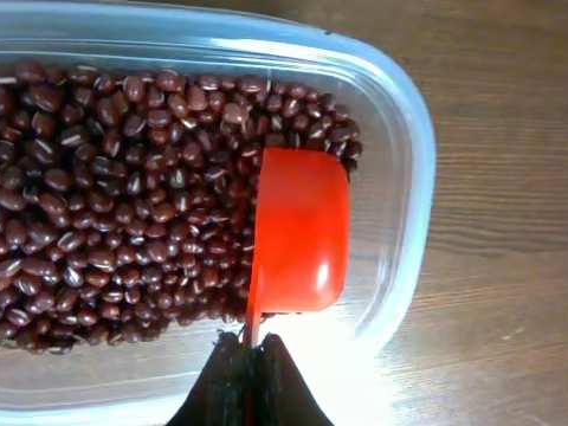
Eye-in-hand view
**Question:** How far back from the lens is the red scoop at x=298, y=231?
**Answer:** Approx. 11.5 centimetres

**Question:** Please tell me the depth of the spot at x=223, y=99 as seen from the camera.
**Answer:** Approx. 12.5 centimetres

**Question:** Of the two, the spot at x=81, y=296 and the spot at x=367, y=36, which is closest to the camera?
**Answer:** The spot at x=81, y=296

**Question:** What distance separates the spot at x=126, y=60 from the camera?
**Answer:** Approx. 10.6 centimetres

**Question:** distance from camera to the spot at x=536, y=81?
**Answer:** Approx. 22.6 centimetres

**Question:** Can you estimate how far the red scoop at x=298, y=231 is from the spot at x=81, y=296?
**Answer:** Approx. 7.5 centimetres

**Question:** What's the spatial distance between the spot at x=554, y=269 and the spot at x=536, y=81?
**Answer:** Approx. 13.0 centimetres

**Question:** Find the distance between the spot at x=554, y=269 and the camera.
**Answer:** Approx. 27.4 centimetres

